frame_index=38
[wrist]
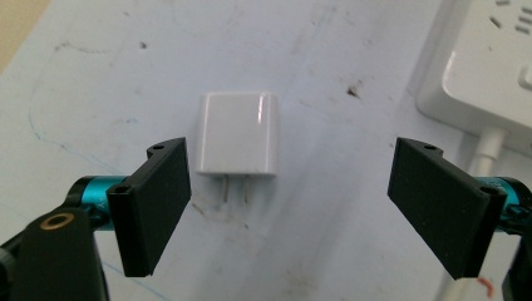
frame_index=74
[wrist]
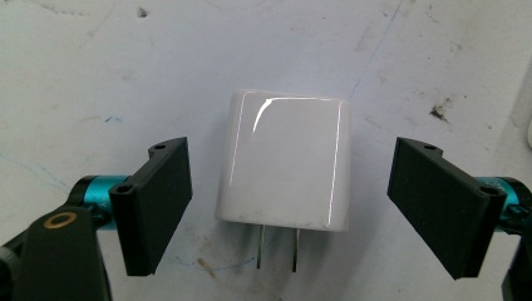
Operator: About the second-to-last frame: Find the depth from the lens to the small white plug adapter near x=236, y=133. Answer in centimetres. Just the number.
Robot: 15.8
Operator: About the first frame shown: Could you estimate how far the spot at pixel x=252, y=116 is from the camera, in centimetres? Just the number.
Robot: 15.9
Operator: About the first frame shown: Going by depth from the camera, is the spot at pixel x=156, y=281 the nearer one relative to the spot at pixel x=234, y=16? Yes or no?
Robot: yes
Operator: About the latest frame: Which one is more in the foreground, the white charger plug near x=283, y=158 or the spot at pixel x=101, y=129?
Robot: white charger plug near x=283, y=158
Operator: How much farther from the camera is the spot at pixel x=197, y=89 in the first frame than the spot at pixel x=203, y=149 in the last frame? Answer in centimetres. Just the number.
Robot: 6.9
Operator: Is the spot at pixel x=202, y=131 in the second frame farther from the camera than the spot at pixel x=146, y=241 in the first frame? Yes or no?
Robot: yes
